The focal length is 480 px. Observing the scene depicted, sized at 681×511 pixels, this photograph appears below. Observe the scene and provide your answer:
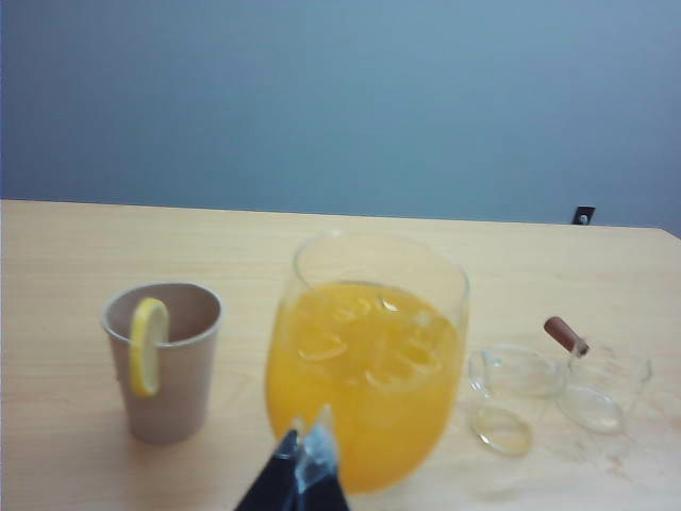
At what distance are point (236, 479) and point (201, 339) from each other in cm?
9.7

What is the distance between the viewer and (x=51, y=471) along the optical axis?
11.90 inches

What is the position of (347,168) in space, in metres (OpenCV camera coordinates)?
(-0.008, -0.330, 1.805)

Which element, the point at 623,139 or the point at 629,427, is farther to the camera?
the point at 623,139

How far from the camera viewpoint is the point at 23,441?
0.319 metres

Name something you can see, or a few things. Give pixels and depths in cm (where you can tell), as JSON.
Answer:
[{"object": "goblet", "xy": [366, 361]}, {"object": "paper cup", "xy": [164, 361], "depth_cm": 28.7}]

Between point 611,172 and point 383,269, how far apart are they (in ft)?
6.368

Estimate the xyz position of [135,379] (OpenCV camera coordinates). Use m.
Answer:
(-0.113, 0.065, 0.257)

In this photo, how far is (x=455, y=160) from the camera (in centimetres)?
191.8

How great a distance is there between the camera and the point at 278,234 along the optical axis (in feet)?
2.166

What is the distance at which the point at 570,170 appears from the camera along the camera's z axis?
2091mm

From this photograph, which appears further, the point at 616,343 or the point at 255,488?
the point at 616,343

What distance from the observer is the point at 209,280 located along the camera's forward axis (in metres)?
0.530

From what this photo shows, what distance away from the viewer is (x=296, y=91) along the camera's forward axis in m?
1.621

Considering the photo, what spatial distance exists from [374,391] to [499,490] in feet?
0.751

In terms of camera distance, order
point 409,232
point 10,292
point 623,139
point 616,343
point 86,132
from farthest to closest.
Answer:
point 623,139, point 86,132, point 409,232, point 616,343, point 10,292

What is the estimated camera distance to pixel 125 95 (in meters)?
1.499

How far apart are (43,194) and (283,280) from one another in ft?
4.593
